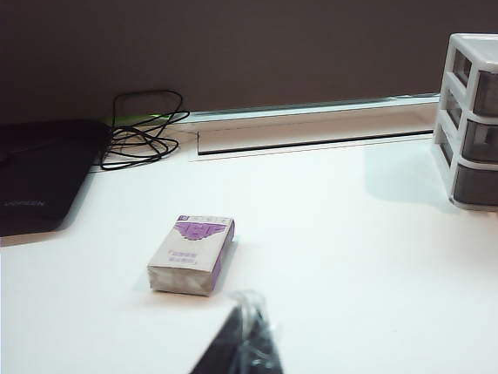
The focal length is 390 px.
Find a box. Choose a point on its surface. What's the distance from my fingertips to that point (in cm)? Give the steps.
Where the fingertips would meet: pixel (247, 324), depth ≈ 9.5 cm
Box: pixel (186, 262), depth ≈ 32.5 cm
Ahead = object depth - fingertip depth = 32.5 - 9.5 = 23.0 cm
Right of the fingertips ≈ -7.2 cm
Down from the fingertips ≈ 4.2 cm
Distance = √(ahead² + right² + down²) = √(23.0² + (-7.2)² + 4.2²) = 24.5 cm
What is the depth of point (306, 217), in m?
0.42
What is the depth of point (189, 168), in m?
0.52
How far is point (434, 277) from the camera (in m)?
0.34
